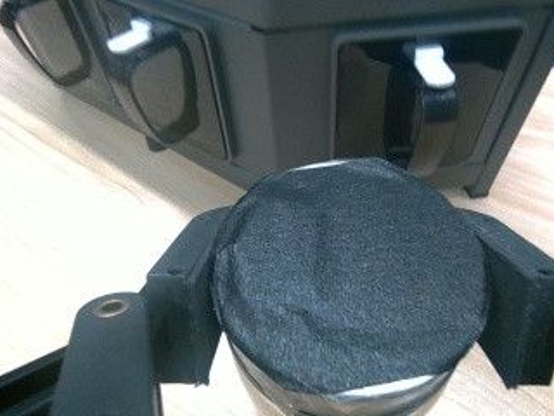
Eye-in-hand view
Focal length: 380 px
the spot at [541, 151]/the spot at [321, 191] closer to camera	the spot at [321, 191]
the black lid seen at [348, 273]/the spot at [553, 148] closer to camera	the black lid seen at [348, 273]
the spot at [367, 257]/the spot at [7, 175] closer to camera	the spot at [367, 257]
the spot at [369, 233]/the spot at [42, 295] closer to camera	the spot at [369, 233]
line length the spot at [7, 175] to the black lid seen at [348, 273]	35.4 centimeters
